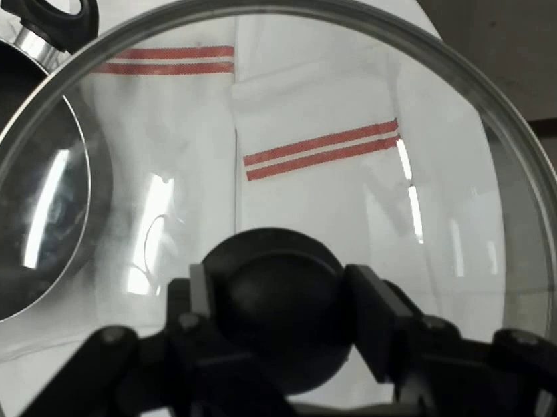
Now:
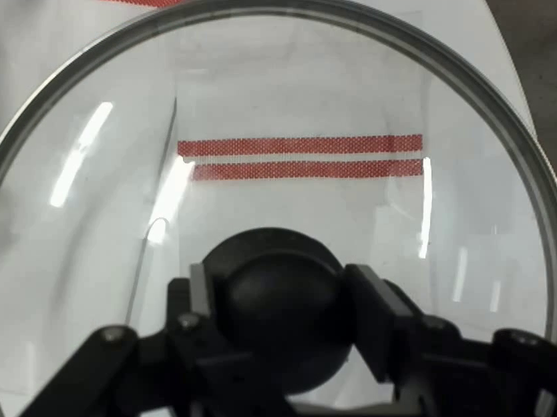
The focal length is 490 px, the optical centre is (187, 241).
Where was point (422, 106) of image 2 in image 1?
[392, 100]
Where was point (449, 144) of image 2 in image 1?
[413, 120]
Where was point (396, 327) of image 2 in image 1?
on the gripper
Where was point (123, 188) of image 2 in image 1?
[215, 193]
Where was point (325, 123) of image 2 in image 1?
[332, 124]
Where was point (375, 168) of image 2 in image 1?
[369, 146]
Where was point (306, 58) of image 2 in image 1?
[312, 85]
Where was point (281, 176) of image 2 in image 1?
[311, 164]
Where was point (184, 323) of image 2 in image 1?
on the gripper
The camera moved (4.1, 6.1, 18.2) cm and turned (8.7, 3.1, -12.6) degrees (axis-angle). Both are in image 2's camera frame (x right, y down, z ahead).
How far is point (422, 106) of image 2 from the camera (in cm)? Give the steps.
In image 1: (392, 100)
Lens distortion: small
With the camera's turn undone = (392, 100) rotated by (-8.7, -3.1, 12.6) degrees = (374, 222)
Shift in y = 222 - 106 = 116 px
Pixels from centre = 222 - 241 = -19 px
Depth = (focal length × move down - pixels from centre × move ahead) / shift = (490 × 6.1 - (-19) × 18.2) / 116 = (2989 - (-345.8)) / 116 = 3334.8 / 116 = 28.7 cm
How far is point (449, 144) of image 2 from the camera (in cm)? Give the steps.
In image 1: (413, 120)
Lens distortion: small
With the camera's turn undone = (413, 120) rotated by (-8.7, -3.1, 12.6) degrees = (390, 245)
Shift in y = 245 - 144 = 101 px
Pixels from centre = 245 - 241 = 4 px
Depth = (focal length × move down - pixels from centre × move ahead) / shift = (490 × 6.1 - 4 × 18.2) / 101 = (2989 - 72.8) / 101 = 2916.2 / 101 = 28.9 cm
